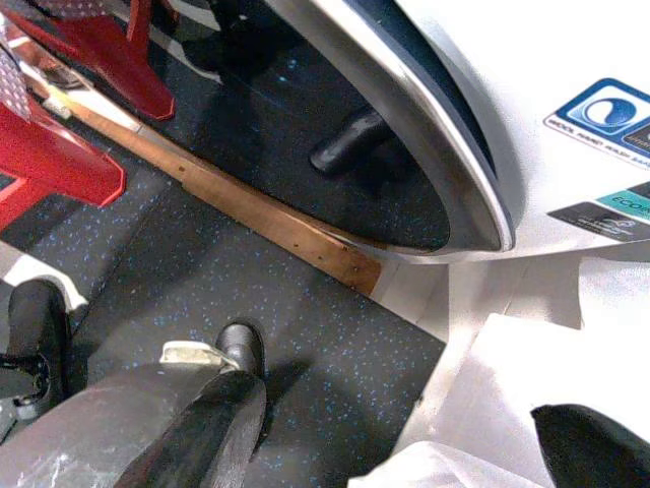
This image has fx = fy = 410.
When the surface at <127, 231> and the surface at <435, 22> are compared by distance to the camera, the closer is the surface at <435, 22>.
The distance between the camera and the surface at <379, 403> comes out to 57.8 cm.
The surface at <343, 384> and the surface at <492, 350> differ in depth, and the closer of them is the surface at <492, 350>.
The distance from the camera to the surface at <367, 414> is 57.7 cm.
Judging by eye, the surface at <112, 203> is 57.9 cm from the camera.
